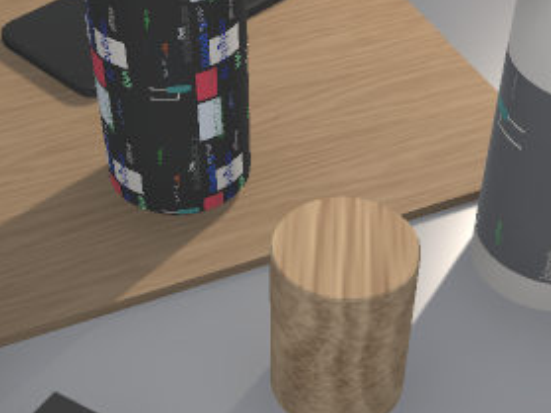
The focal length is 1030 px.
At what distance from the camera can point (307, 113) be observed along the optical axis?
0.49 m

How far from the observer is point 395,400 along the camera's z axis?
1.194 feet

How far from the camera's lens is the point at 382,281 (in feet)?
1.05

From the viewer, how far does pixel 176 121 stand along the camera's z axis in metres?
0.40

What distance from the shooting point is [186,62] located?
0.38 metres

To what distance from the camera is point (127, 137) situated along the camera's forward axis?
1.341ft
